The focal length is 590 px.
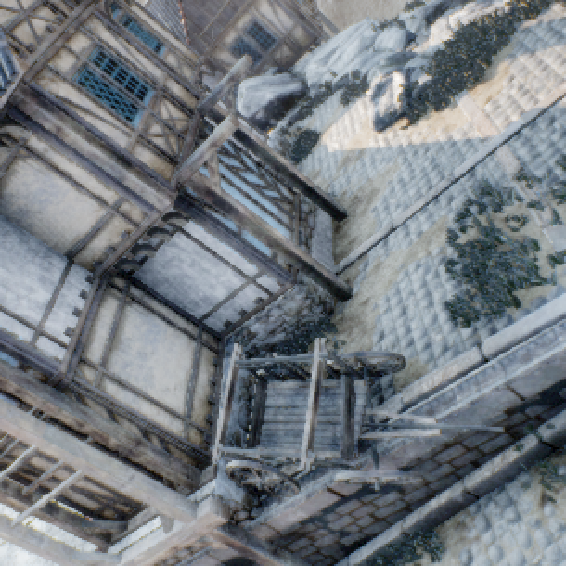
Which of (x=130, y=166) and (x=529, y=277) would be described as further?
(x=130, y=166)

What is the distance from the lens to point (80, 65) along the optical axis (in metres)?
9.82

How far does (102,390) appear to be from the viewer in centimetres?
935

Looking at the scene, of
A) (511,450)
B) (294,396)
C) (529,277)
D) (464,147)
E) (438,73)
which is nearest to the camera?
(529,277)

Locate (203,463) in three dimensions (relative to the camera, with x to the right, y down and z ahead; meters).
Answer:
(-1.41, 3.03, 10.20)

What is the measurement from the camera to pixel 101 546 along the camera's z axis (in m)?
11.3

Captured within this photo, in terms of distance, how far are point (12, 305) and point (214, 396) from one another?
4127 millimetres

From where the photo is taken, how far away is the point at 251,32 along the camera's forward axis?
23416 mm

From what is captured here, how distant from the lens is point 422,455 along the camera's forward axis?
9267 mm

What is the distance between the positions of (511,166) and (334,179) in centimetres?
555

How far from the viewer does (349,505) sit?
10100 millimetres

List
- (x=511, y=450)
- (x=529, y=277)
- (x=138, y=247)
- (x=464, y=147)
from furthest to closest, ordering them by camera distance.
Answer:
(x=464, y=147)
(x=138, y=247)
(x=511, y=450)
(x=529, y=277)

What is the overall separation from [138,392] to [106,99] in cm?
508

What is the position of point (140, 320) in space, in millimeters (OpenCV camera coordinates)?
(-2723, 676, 10972)

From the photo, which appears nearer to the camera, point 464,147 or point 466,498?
point 466,498

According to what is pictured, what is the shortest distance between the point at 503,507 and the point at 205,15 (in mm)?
20376

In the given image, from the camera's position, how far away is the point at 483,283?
9.22 metres

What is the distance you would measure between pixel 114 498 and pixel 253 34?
62.1ft

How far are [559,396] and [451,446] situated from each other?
64.2 inches

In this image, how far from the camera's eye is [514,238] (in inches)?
366

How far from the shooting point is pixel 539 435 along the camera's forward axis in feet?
28.6

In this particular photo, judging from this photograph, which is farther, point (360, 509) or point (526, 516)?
point (360, 509)

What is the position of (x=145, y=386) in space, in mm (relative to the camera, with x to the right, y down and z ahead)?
(-2392, 1758, 10088)
